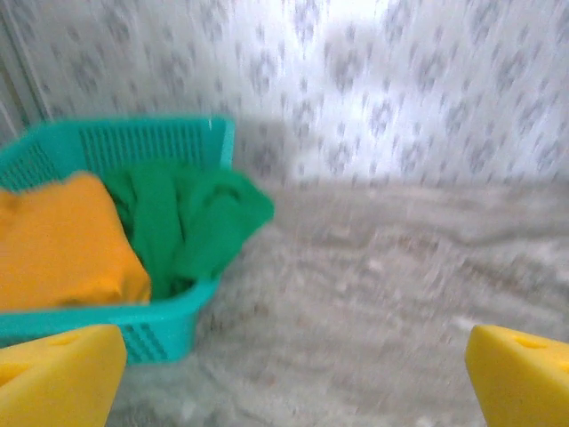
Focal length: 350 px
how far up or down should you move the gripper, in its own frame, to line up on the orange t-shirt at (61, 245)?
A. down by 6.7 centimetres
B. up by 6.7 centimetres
A
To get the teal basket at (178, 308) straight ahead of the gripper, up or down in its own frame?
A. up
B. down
B
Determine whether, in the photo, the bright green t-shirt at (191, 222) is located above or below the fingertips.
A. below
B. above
B
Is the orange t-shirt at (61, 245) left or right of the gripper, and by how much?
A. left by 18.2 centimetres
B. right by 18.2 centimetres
A
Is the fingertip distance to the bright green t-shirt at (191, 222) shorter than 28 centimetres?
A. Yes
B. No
A
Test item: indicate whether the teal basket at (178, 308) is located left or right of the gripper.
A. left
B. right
A
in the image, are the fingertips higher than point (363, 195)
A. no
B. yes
A
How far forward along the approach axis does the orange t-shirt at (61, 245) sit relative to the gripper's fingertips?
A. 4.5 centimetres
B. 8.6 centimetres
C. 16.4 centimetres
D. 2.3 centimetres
C
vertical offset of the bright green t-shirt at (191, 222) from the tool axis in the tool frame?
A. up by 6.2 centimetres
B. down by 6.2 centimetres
B
